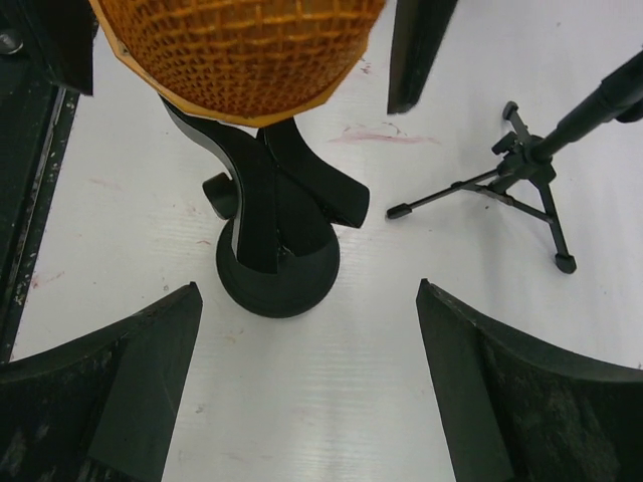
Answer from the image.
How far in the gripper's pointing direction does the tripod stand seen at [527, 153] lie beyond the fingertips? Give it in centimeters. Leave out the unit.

16.6

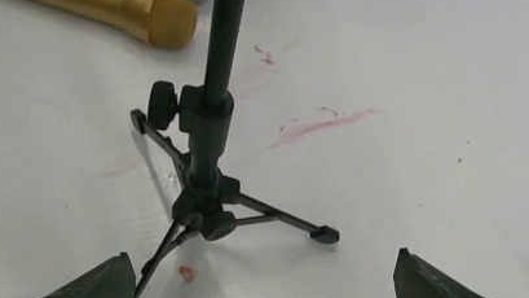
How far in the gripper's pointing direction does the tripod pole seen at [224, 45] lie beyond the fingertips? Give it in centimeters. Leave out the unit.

9.7

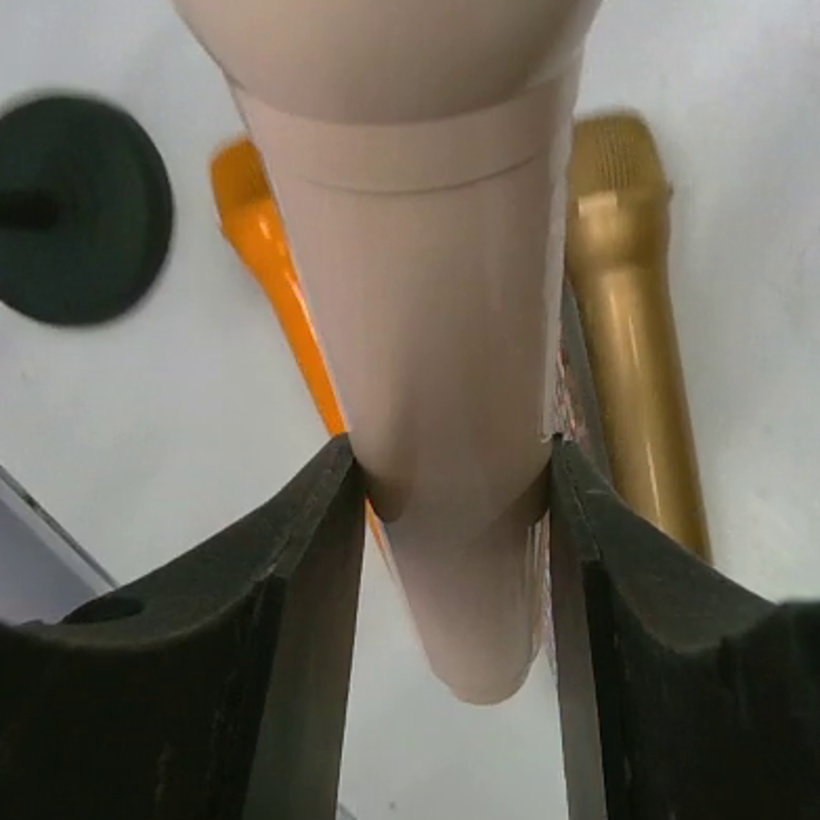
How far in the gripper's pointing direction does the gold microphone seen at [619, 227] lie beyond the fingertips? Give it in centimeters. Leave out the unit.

13.5

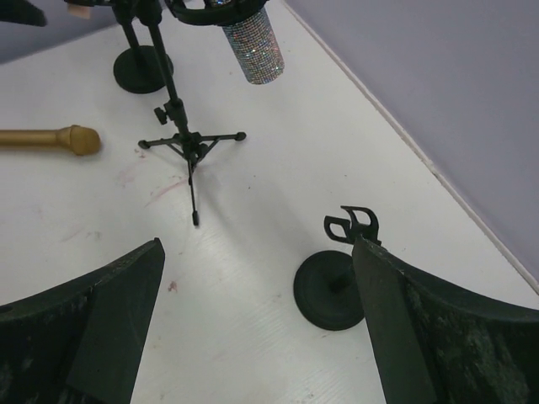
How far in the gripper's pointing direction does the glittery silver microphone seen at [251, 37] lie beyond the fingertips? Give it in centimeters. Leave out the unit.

19.5

